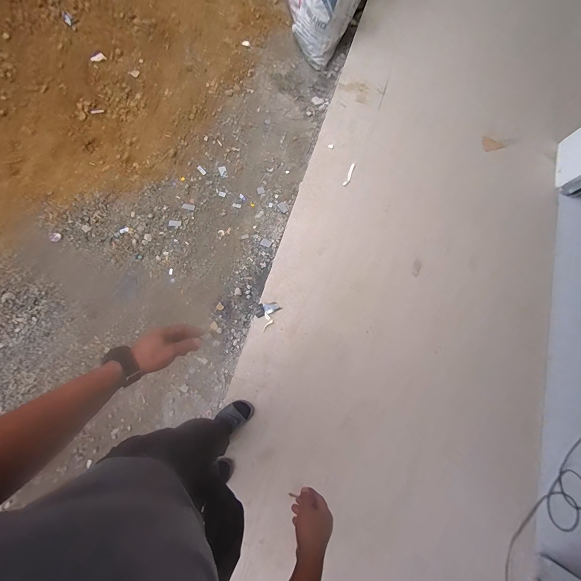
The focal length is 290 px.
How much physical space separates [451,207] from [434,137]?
51.1cm

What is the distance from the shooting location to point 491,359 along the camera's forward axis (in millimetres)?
1586

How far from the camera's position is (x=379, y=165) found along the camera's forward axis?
1.894 m

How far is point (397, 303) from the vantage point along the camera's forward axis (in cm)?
165.5

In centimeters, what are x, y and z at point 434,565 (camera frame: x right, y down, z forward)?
(67.6, 128.9, 137.6)

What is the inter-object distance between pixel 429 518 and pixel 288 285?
1.366 m

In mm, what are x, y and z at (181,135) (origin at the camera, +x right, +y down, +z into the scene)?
(-717, -1018, 1933)

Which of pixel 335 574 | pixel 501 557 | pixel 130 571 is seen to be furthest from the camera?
pixel 335 574

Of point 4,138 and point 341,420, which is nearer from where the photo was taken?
point 341,420

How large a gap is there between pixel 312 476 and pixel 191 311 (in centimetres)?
103.8

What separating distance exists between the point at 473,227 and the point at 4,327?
297.7cm

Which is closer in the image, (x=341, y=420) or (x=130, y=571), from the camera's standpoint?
(x=130, y=571)

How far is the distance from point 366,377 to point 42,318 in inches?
72.23

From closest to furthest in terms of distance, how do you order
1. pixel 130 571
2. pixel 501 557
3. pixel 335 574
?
pixel 130 571
pixel 501 557
pixel 335 574

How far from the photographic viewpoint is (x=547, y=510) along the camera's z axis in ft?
4.942

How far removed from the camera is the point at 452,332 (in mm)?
1635

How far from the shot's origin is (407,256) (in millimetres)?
1740

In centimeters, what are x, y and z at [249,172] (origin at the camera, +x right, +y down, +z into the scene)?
(-26.7, -76.8, 190.4)

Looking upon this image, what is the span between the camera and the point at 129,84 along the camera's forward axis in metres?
2.026

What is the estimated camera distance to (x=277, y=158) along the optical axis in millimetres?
1951

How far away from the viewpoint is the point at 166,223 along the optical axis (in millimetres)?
1779

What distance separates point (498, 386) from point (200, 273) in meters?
1.720

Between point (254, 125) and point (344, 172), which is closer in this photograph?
point (344, 172)
